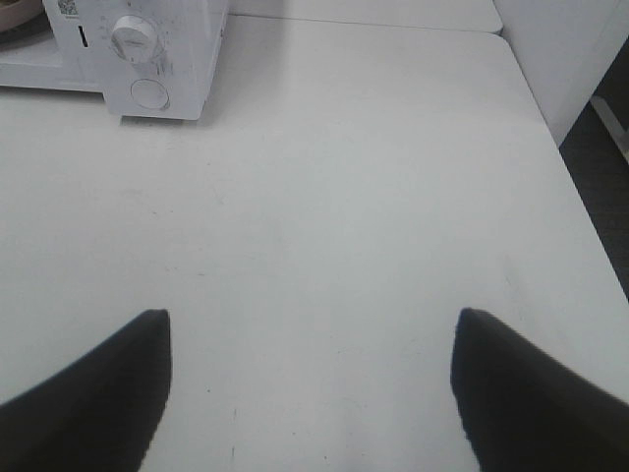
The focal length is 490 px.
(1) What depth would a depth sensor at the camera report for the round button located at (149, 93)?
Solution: 48.2cm
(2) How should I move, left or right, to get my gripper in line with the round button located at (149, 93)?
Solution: Left
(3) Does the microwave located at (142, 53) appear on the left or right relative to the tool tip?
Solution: Left
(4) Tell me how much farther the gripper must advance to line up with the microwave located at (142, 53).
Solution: 35.5cm
